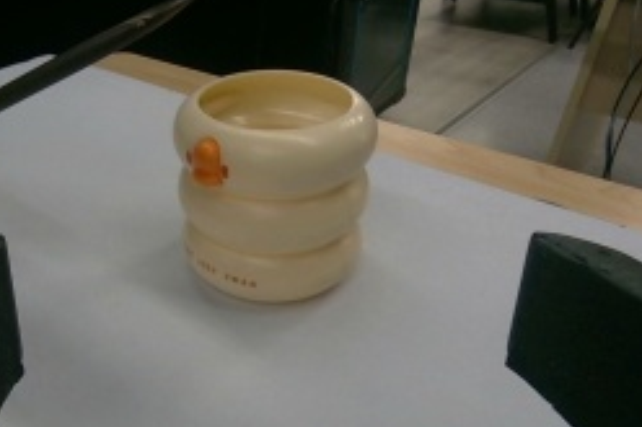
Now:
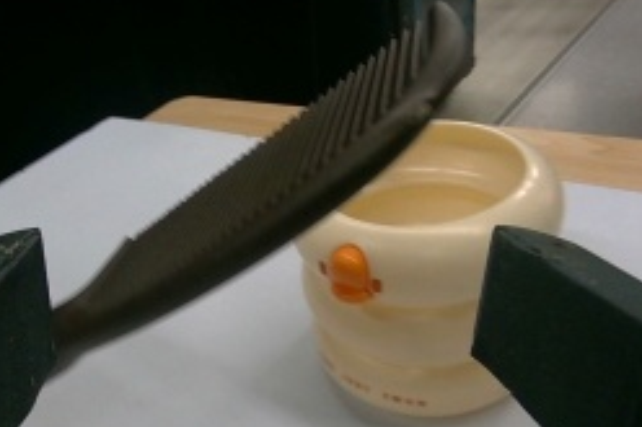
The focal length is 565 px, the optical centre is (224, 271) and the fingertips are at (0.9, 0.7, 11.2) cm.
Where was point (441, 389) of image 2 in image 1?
[270, 273]
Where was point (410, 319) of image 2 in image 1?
[249, 207]
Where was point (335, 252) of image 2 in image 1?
[198, 142]
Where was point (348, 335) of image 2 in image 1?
[202, 219]
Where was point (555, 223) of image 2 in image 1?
[364, 152]
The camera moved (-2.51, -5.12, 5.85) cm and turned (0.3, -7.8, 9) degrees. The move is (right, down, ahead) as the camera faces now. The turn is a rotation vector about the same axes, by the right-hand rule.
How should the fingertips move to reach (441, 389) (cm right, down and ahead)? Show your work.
Same point in image 1: (270, 273)
Lens distortion: small
With the camera's turn undone = (270, 273) rotated by (-0.3, 7.8, -9) degrees = (348, 263)
Parallax in y = 263 − 389 = -126 px
Pixels from centre = 263 − 271 = -8 px
Depth = (focal length × move down − pixels from centre × move ahead) ÷ parallax = (565 × (-5.12) − (-8) × 5.85) ÷ (-126) = (-2892.8 − (-46.8)) ÷ (-126) = -2846 ÷ (-126) = 22.6 cm
Right of the camera = (x − centre x) × depth ÷ focal length = (441 − 224) × 22.6 ÷ 565 = 8.7 cm
Down from the camera = (y − centre y) × depth ÷ focal length = (389 − 271) × 22.6 ÷ 565 = 4.7 cm
From the fingertips = (right, down, depth) − fingertips = (8.7, 4.7, 22.6) − (0.9, 0.7, 11.2) = (7.8, 4.0, 11.4) cm
If I closed now, would that point be between the fingertips? no
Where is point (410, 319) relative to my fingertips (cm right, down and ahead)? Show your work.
Same point in image 1: (249, 207)
Lens distortion: small
With the camera's turn undone = (249, 207) rotated by (-0.3, 7.8, -9) degrees = (316, 200)
Parallax in y = 200 − 319 = -119 px
Pixels from centre = 200 − 271 = -71 px
Depth = (focal length × move down − pixels from centre × move ahead) ÷ parallax = (565 × (-5.12) − (-71) × 5.85) ÷ (-119) = (-2892.8 − (-415.35)) ÷ (-119) = -2477.45 ÷ (-119) = 20.8 cm
Right of the camera = (x − centre x) × depth ÷ focal length = (410 − 224) × 20.8 ÷ 565 = 6.8 cm
Down from the camera = (y − centre y) × depth ÷ focal length = (319 − 271) × 20.8 ÷ 565 = 1.8 cm
From the fingertips = (right, down, depth) − fingertips = (6.8, 1.8, 20.8) − (0.9, 0.7, 11.2) = (5.9, 1.1, 9.6) cm
If I closed now, would that point be between the fingertips? no
